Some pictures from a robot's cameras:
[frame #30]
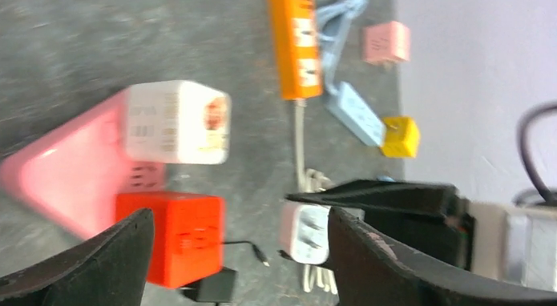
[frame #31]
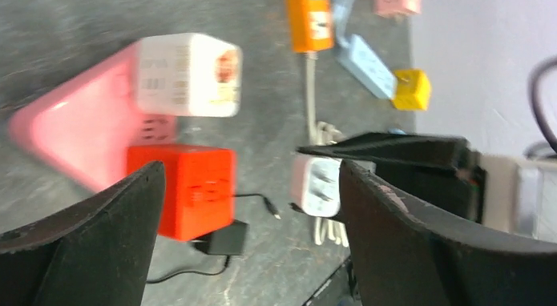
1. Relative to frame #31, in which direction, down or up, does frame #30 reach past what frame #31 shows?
up
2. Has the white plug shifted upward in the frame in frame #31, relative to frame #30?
yes
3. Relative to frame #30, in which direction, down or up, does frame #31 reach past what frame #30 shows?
down
